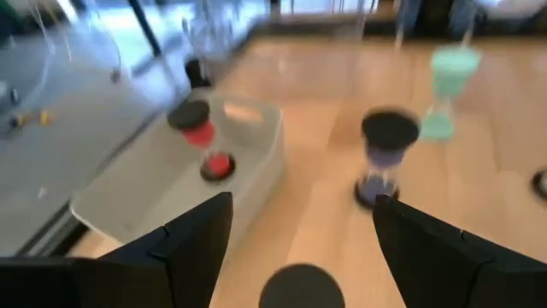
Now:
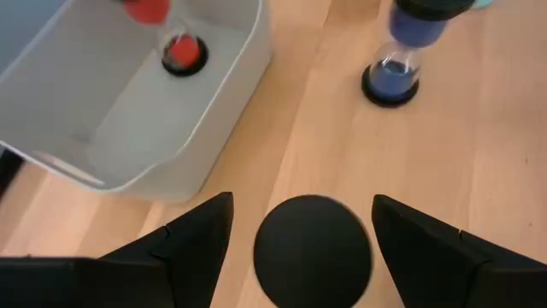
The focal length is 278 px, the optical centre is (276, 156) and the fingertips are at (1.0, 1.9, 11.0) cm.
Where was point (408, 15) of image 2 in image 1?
[375, 147]
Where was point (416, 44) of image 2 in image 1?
[385, 165]
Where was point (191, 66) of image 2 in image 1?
[222, 173]
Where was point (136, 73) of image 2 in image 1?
[179, 178]
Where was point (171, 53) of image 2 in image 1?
[208, 164]
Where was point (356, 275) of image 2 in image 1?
out of view
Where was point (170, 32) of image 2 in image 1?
[210, 149]
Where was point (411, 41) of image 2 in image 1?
[381, 164]
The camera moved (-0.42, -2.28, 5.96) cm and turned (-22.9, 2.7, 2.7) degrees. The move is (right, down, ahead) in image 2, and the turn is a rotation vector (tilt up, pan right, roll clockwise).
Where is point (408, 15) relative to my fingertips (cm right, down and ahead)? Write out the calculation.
Same point in image 1: (375, 147)
Lens distortion: small
With the camera's turn undone = (375, 147) rotated by (22.9, -2.7, -2.7) degrees = (366, 24)
Parallax in x = 366 - 408 = -42 px
Pixels from centre = 366 - 276 = 90 px
Depth = (focal length * move right - pixels from centre * move ahead) / parallax = (278 * (-0.42) - 90 * 5.96) / (-42) = (-116.76 - 536.4) / (-42) = -653.16 / (-42) = 15.6 cm
Right of the camera: about 7.5 cm
Down from the camera: about -8.1 cm
From the fingertips = (right, down, depth) - fingertips = (7.5, -8.1, 15.6) - (1.0, 1.9, 11.0) = (6.5, -10.0, 4.6) cm
Would the fingertips close on that exact spot? no
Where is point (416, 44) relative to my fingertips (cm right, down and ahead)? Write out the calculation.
Same point in image 1: (385, 165)
Lens distortion: small
With the camera's turn undone = (385, 165) rotated by (22.9, -2.7, -2.7) degrees = (375, 45)
Parallax in x = 375 - 416 = -41 px
Pixels from centre = 375 - 276 = 99 px
Depth = (focal length * move right - pixels from centre * move ahead) / parallax = (278 * (-0.42) - 99 * 5.96) / (-41) = (-116.76 - 590.04) / (-41) = -706.8 / (-41) = 17.2 cm
Right of the camera: about 8.8 cm
Down from the camera: about -7.0 cm
From the fingertips = (right, down, depth) - fingertips = (8.8, -7.0, 17.2) - (1.0, 1.9, 11.0) = (7.8, -8.9, 6.2) cm
Would the fingertips close on that exact spot? no
